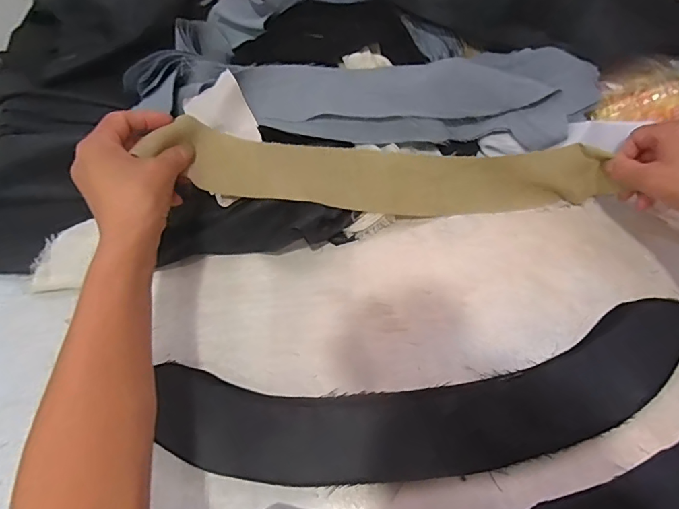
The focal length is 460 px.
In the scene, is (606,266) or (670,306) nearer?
(670,306)

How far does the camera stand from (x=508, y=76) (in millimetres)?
432

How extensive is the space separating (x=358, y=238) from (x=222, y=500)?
0.797 feet

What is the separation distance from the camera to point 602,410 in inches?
13.63

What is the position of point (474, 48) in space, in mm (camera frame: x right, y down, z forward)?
(136, -206, 458)

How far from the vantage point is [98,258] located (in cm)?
29.6

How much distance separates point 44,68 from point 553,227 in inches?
20.13

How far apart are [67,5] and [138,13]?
0.295 feet

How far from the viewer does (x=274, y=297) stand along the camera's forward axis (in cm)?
41.9

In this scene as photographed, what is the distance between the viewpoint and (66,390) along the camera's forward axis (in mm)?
255

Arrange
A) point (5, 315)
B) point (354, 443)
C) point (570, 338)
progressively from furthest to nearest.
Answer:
point (5, 315), point (570, 338), point (354, 443)

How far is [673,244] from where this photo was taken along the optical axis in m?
0.417

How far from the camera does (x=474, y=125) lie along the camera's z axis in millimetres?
449

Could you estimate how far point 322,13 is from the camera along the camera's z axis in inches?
17.81

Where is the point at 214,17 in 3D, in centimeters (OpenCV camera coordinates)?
(-12.7, -24.4, 48.4)

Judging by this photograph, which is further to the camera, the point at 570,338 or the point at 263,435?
the point at 570,338

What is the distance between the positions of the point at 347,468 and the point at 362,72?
13.80 inches

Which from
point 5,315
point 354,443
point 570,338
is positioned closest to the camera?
point 354,443

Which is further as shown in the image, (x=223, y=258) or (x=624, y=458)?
(x=223, y=258)

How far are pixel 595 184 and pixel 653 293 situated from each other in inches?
4.41

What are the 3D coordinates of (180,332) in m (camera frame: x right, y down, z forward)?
(-0.137, 0.068, 0.408)

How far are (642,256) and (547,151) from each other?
0.432 feet

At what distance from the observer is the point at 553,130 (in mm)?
428
